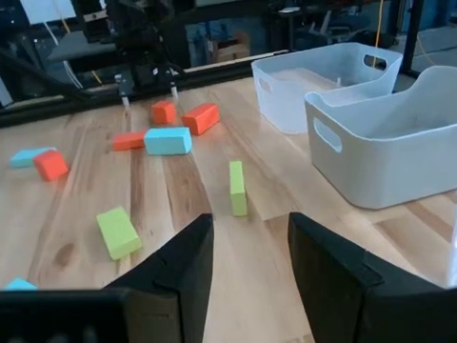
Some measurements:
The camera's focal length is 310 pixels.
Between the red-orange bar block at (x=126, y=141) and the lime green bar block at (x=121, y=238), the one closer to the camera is the lime green bar block.
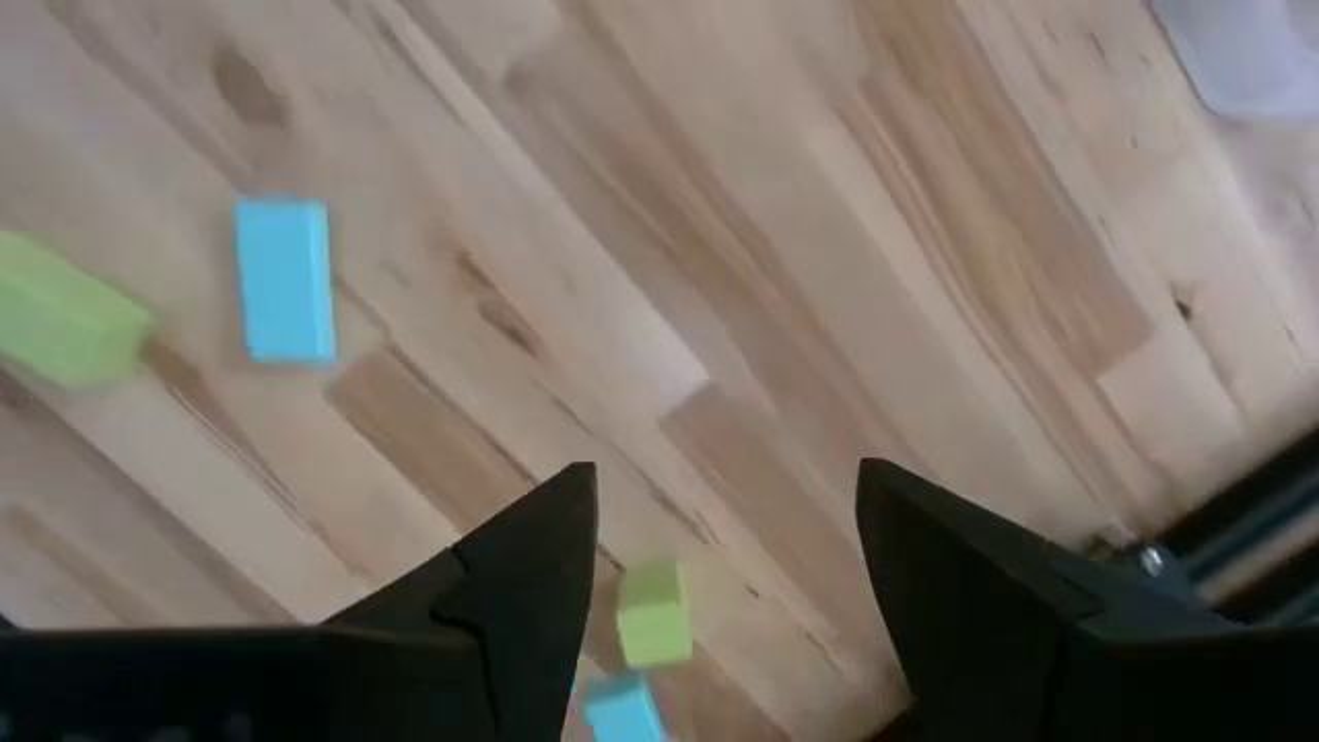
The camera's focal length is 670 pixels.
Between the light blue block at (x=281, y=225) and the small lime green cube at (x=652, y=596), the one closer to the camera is the light blue block.
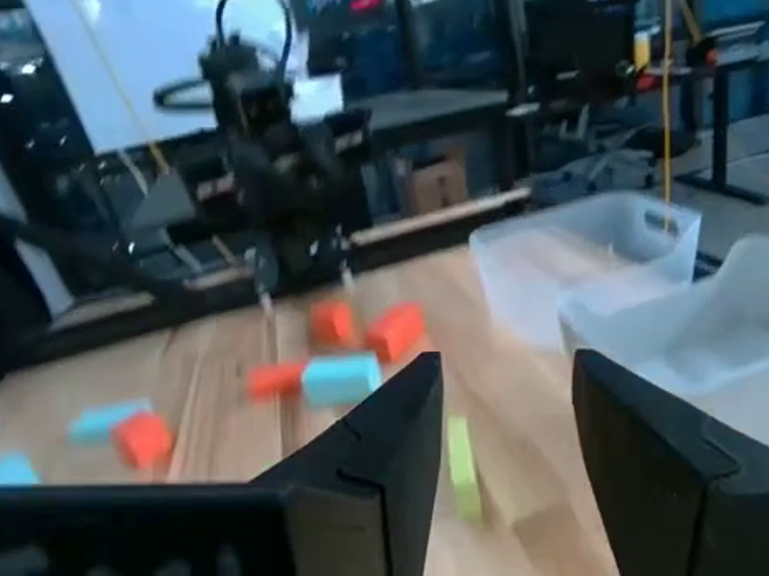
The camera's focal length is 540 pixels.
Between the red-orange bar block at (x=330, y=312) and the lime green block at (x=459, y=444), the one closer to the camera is the lime green block.
